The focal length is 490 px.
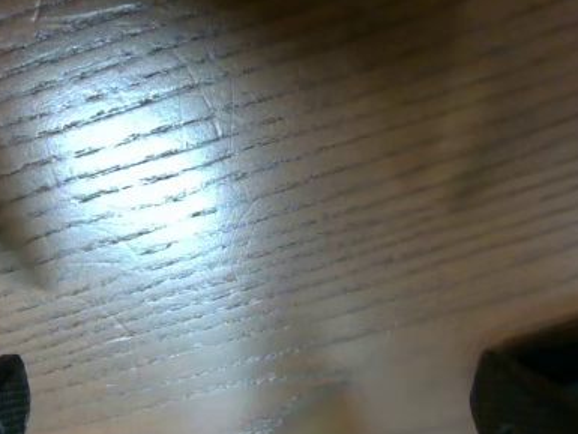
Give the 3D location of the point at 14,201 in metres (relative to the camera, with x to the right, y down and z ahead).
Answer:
(-0.052, -0.003, 0.088)

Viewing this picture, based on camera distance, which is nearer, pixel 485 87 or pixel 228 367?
pixel 485 87

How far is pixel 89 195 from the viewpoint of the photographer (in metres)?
0.09

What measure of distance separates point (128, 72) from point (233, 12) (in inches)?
0.78

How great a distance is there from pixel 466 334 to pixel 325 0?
0.11 m

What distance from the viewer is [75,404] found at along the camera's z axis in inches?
5.16

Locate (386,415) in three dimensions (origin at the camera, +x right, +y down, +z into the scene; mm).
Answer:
(33, 68, 170)

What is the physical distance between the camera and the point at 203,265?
0.11 meters

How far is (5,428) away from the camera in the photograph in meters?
0.08

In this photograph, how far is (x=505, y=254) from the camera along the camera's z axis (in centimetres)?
13.0

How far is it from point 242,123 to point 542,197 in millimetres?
75

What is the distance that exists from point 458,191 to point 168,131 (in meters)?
0.07

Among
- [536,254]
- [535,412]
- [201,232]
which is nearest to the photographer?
[535,412]

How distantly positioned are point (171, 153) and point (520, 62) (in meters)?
0.07

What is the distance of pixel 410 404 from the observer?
0.555 ft

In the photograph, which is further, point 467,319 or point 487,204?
point 467,319

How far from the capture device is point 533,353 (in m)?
0.16

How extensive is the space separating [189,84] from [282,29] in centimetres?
1.8

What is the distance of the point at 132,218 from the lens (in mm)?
97

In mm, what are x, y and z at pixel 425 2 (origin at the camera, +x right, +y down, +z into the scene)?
(23, -36, 83)

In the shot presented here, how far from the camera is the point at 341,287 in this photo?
124 mm

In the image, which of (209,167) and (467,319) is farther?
(467,319)

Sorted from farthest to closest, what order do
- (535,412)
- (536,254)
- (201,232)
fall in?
(536,254)
(201,232)
(535,412)
